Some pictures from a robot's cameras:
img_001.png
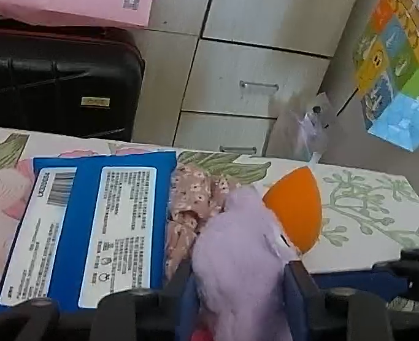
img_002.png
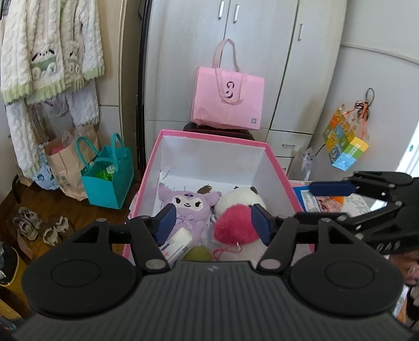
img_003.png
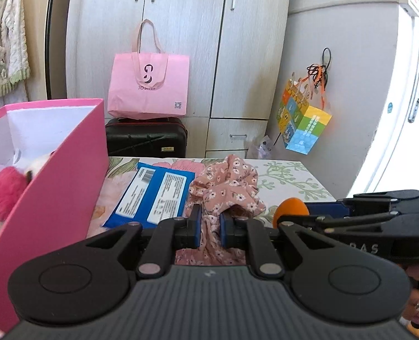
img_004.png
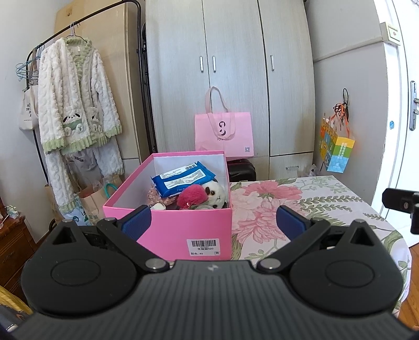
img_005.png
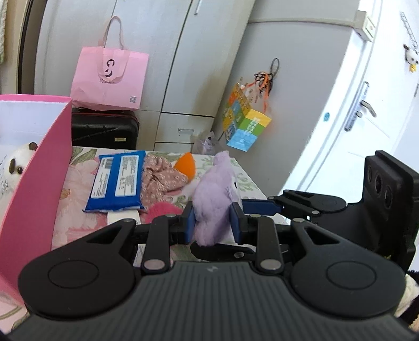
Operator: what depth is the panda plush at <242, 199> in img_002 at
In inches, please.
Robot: 11.2 in from the camera.
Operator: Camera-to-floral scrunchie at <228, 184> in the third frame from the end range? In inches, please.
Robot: Roughly 5.8 in.
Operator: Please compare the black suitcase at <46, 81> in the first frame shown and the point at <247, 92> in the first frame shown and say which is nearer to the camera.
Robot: The black suitcase at <46, 81> in the first frame shown is the nearer one.
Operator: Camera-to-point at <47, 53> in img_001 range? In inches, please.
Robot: It's roughly 27.2 in from the lens.
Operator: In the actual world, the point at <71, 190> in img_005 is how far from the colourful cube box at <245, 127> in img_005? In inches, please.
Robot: It comes to 26.2 in.
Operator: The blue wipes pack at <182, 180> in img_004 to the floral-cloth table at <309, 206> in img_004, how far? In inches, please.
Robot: Around 12.1 in.
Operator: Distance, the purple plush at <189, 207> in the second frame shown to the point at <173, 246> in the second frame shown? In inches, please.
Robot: Estimated: 3.1 in.
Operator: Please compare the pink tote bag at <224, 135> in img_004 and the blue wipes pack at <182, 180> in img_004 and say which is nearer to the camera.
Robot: The blue wipes pack is the nearer one.
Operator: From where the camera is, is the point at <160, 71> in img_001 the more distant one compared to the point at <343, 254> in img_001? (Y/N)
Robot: Y
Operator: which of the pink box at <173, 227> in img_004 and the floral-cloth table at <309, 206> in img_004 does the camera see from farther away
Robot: I'd go with the floral-cloth table.
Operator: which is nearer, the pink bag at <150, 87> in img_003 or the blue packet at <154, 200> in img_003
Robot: The blue packet is nearer the lens.
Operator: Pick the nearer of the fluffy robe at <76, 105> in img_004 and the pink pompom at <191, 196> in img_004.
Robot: The nearer one is the pink pompom.
